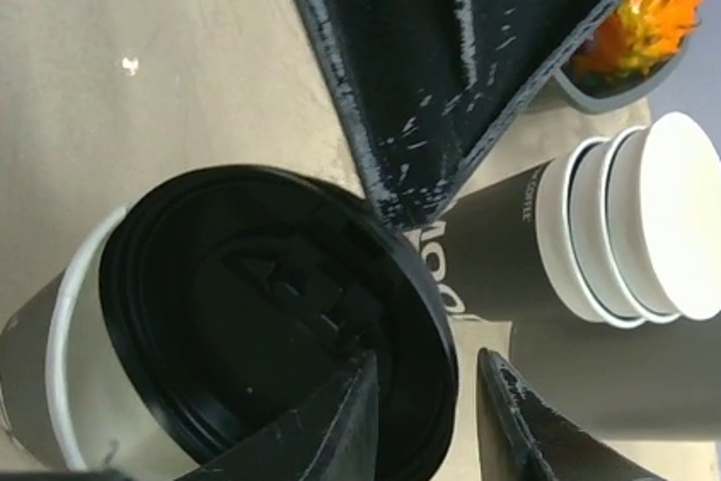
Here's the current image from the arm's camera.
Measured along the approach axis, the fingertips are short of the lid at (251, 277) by 2 centimetres.
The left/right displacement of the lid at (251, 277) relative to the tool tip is 4 centimetres to the left.
